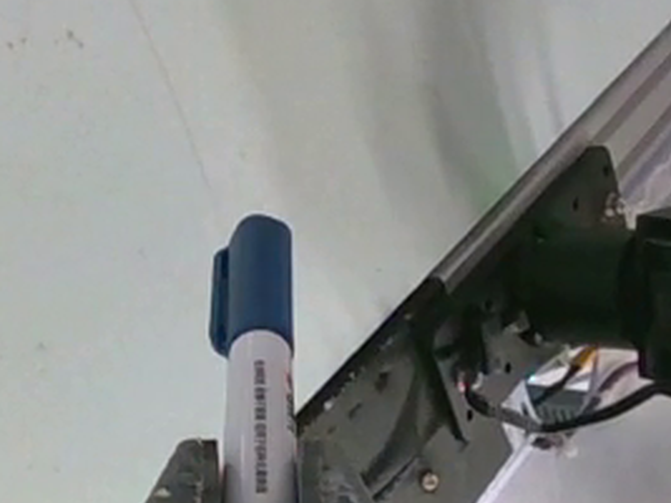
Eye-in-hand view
- viewer distance to the surface at (456, 448): 55 centimetres.
- viewer distance to the surface at (79, 305): 38 centimetres.
- viewer distance to the surface at (669, 466): 75 centimetres.
